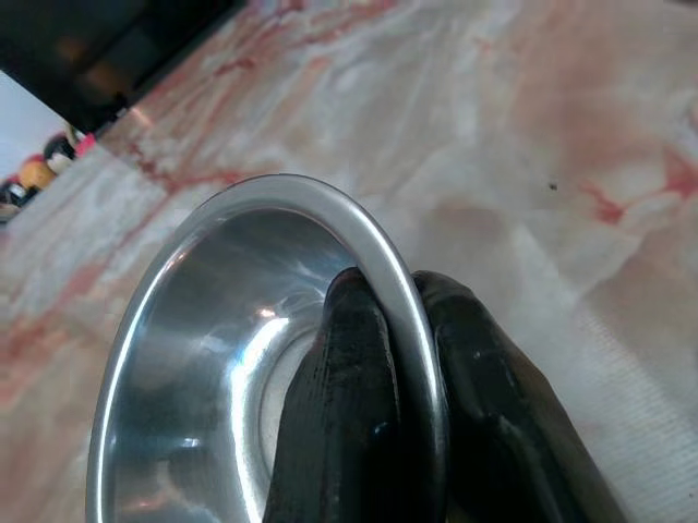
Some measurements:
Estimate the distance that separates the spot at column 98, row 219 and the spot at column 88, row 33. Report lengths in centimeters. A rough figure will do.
Approx. 77 centimeters

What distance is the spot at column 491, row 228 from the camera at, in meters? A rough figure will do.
Approx. 0.17 meters

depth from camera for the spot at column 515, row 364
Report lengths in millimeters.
Approx. 62 millimeters

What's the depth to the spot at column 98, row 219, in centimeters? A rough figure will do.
Approx. 45 centimeters

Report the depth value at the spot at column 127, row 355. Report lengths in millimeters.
Approx. 136 millimeters

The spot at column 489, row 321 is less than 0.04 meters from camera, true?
No

